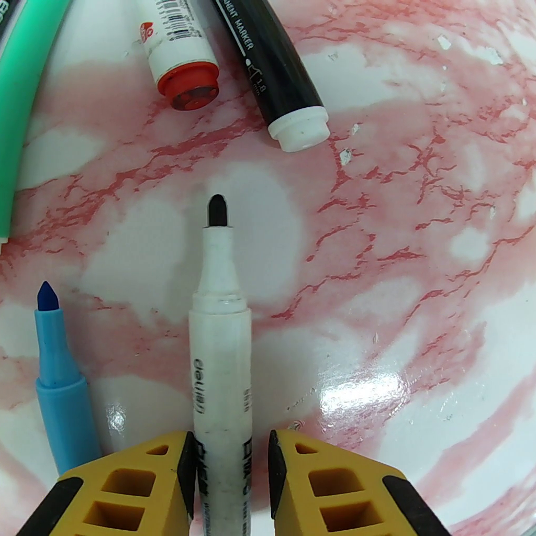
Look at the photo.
Q: Seen from the reverse side of a transparent slide of this photo, which side of the uncapped white marker at (221, 335) is the clustered pens at (4, 130) on: left or right?
A: Right
Q: Which direction, right or left, should a viewer glance to move from the uncapped blue pen at (59, 377) over to the uncapped white marker at (221, 335) in this picture?
A: Right
Q: If I slice the image with a vertical cut through the gripper, which piece, left or right, would contain the clustered pens at (4, 130)?
A: Left
